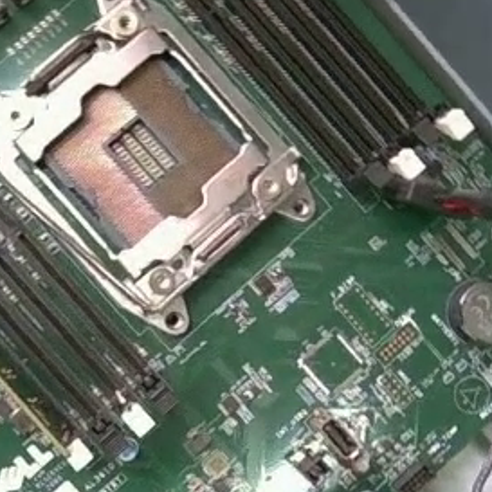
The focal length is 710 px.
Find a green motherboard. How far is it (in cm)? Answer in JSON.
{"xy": [319, 381], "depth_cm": 23.6}
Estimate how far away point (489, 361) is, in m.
0.24
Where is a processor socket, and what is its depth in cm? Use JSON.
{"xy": [146, 164], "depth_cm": 23.3}
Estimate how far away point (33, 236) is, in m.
0.23
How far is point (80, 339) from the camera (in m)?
0.23
